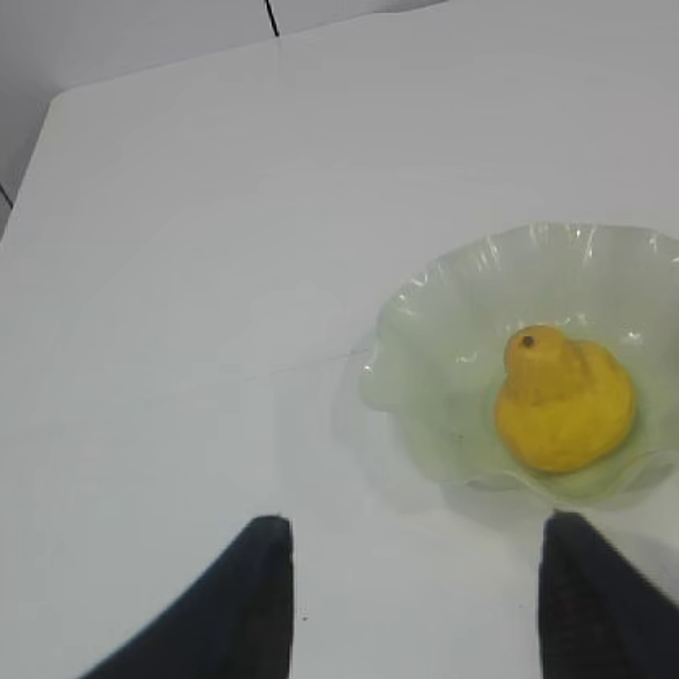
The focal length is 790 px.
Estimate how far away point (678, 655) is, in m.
0.080
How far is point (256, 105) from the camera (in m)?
0.849
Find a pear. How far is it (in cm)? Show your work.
Location: (561, 400)
Endpoints: (551, 475), (579, 342)
Size in pixels = √((579 - 551)² + (475 - 342)²) = 136 px
Actual size ≈ 7.2 cm
Distance = focal length × actual size / size in pixels = 790 × 7.2 / 136 = 41.8 cm
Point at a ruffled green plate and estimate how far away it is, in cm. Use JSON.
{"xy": [416, 348], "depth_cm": 48.7}
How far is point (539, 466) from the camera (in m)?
0.420
